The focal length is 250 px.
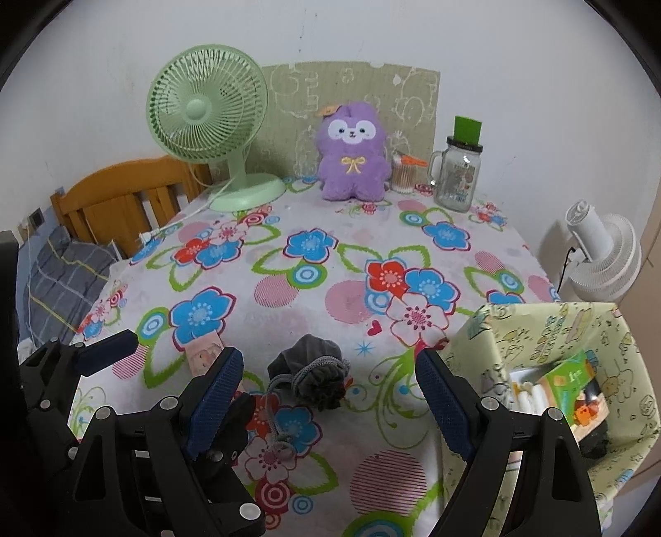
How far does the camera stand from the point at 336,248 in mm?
347

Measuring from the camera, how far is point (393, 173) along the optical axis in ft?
1.555

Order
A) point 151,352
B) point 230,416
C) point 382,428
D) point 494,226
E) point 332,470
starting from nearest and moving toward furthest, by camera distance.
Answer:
1. point 230,416
2. point 332,470
3. point 382,428
4. point 151,352
5. point 494,226

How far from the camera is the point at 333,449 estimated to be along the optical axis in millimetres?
163

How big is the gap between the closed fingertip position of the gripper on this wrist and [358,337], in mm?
116

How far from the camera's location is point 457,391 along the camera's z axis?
0.078 meters

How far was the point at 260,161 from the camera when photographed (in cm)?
55.7

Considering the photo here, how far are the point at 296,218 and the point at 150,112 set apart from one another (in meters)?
0.335

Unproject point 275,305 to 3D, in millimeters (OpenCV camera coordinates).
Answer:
(-58, 24, 273)

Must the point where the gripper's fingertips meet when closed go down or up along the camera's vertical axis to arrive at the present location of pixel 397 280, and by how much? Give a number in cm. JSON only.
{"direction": "up", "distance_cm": 3.9}

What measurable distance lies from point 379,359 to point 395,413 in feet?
0.175

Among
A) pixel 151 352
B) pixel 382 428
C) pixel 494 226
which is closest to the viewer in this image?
pixel 382 428

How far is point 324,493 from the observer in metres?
0.137

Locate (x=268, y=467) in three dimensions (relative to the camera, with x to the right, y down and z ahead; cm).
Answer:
(-4.5, 13.9, 15.1)

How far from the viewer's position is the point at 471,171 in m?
0.380

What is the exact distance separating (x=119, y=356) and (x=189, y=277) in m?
0.198

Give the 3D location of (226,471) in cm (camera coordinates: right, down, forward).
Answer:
(-3.9, 7.1, 7.1)

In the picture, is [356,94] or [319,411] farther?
[356,94]

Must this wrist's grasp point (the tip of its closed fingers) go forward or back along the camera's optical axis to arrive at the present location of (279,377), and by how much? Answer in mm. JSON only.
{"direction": "forward", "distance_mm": 60}

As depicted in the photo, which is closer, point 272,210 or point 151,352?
point 151,352

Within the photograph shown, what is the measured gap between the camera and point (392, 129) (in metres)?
0.475

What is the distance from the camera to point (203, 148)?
1.103 ft

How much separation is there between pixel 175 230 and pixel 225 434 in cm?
43.3

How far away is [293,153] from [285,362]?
0.505 meters

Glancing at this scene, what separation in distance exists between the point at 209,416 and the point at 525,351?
21.8 cm

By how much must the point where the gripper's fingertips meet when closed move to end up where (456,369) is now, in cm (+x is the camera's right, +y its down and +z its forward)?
(8.5, 2.2, 2.0)

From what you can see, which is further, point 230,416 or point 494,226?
point 494,226
